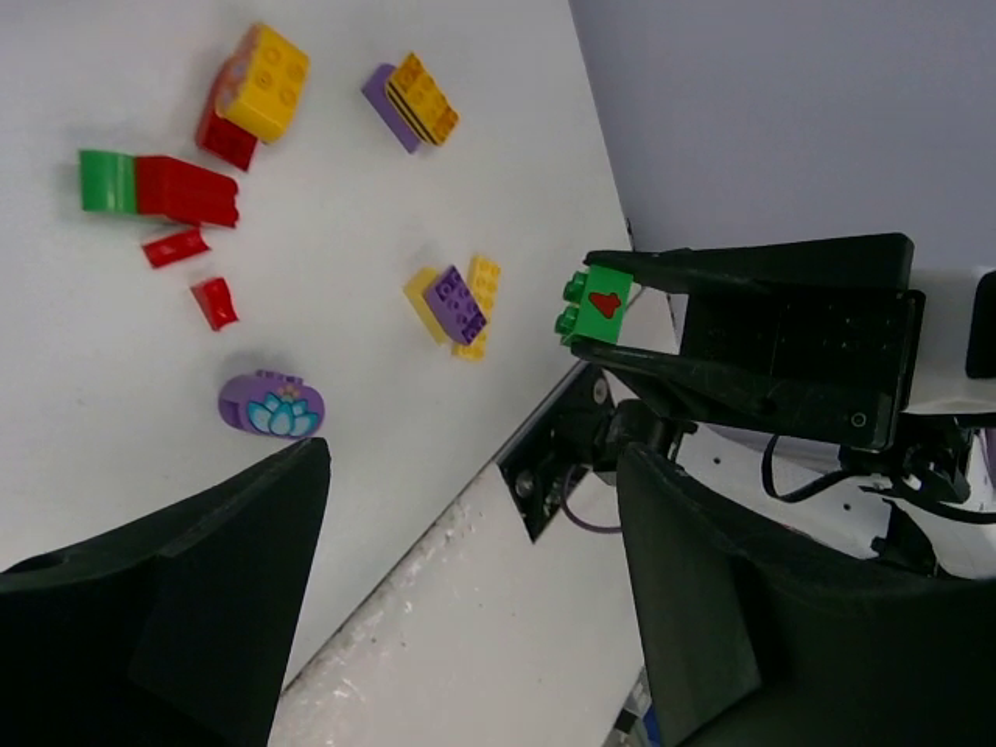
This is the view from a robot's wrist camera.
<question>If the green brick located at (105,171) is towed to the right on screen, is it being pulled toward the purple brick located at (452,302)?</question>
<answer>yes</answer>
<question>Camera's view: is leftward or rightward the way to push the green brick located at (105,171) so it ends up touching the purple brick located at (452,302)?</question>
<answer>rightward</answer>
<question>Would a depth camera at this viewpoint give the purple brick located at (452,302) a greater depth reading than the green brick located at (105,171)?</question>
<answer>yes</answer>
